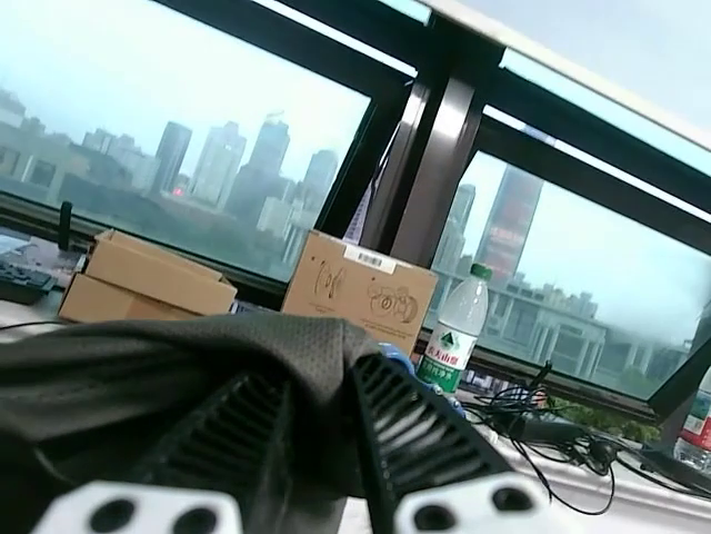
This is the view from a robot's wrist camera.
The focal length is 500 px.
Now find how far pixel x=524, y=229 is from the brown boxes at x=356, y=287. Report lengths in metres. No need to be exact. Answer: 0.49 m
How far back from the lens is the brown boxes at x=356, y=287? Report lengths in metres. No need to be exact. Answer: 0.67 m
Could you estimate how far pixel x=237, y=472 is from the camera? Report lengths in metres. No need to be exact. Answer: 0.09 m
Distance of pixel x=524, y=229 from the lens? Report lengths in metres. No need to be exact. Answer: 1.01 m
